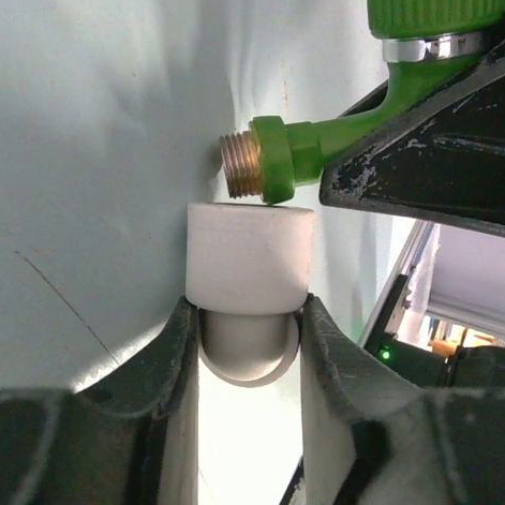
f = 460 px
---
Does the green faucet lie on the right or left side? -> Right
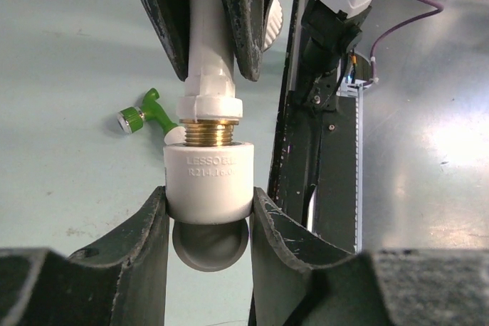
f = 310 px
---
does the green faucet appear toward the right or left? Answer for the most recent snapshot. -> Left
